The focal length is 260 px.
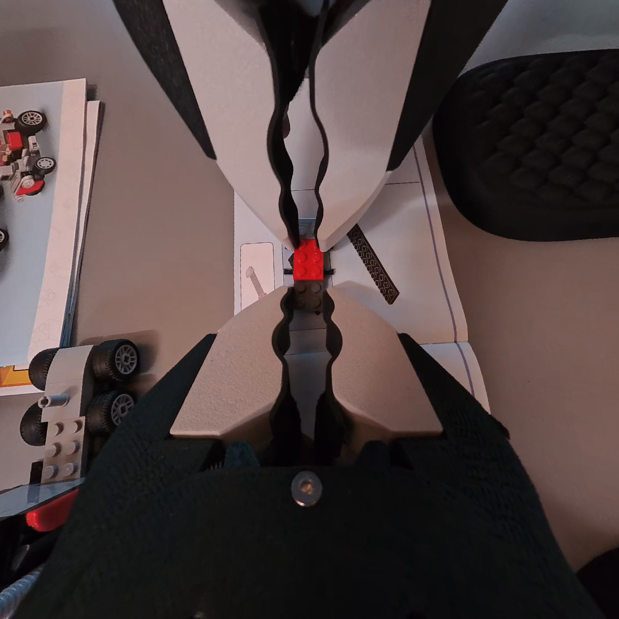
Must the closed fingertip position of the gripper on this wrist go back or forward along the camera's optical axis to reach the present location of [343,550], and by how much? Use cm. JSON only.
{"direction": "back", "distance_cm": 10.2}

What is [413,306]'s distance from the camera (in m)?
0.146

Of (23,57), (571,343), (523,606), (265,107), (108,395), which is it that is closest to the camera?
(523,606)

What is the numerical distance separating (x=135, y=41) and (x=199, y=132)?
0.024 metres

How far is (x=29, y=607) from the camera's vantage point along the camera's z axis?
40 mm

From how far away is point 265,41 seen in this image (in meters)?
0.068

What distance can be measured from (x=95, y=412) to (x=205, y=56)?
0.140 meters

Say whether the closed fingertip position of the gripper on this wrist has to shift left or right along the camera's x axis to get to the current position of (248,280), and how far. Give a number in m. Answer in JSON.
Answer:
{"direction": "left", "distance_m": 0.035}

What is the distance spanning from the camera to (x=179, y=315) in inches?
5.75

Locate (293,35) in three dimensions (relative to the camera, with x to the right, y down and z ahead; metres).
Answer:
(-0.005, -0.088, 0.083)

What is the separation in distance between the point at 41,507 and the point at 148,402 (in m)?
0.057

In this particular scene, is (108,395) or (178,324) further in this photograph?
(178,324)

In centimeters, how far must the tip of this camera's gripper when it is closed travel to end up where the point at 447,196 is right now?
11.0

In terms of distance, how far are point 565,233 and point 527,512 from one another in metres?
0.166

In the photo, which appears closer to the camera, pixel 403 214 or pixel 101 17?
pixel 403 214

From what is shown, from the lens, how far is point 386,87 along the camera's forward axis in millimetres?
72

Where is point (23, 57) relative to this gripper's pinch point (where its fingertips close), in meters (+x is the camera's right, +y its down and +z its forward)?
(-0.216, -0.181, 0.053)

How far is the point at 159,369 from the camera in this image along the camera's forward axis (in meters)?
0.139

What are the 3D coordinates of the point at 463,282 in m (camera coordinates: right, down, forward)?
(0.089, -0.015, 0.150)

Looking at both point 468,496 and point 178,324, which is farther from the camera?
point 178,324

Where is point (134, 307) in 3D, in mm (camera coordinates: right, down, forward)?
(-100, -1, 147)

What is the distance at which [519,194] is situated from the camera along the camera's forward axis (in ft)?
0.466

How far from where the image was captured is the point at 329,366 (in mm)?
82

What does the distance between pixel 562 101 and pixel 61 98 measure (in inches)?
12.87

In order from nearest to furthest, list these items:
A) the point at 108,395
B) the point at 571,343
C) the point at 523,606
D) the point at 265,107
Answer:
the point at 523,606
the point at 265,107
the point at 108,395
the point at 571,343

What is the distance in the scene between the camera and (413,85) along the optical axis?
7.1cm

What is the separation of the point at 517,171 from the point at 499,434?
0.501 ft
